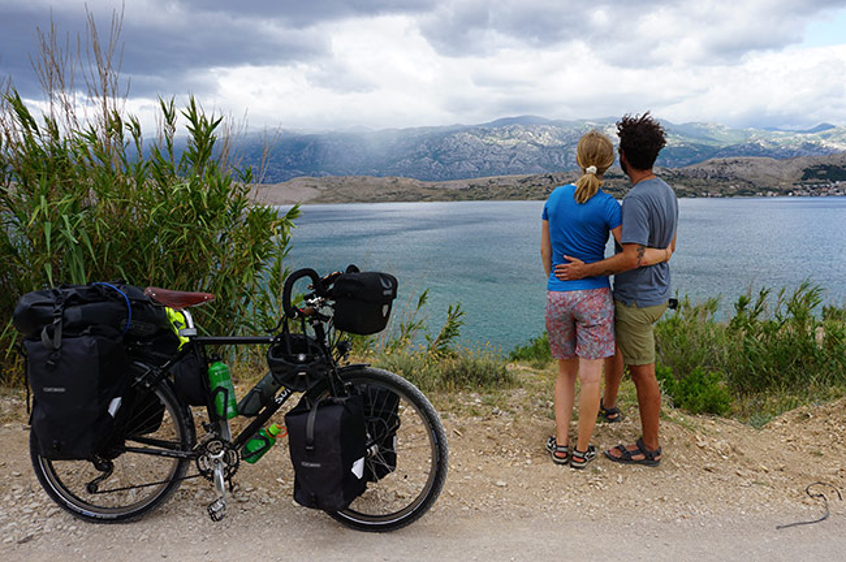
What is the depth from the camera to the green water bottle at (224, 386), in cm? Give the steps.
Edge pixels: (216, 360), (229, 419)
Physical size across the line of sight: about 32.9 cm
Apparent size = sqrt((229 - 216)^2 + (419 - 360)^2) = 60 px
Focal length: about 540 px
Depth = focal length * physical size / apparent size = 540 * 32.9 / 60 = 296.1 cm
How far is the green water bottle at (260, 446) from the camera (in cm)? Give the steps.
Edge pixels: (279, 424), (243, 461)
Physical size across the line of sight: about 28.0 cm
Apparent size = sqrt((279 - 243)^2 + (461 - 424)^2) = 52 px
Depth = focal length * physical size / apparent size = 540 * 28.0 / 52 = 290.8 cm
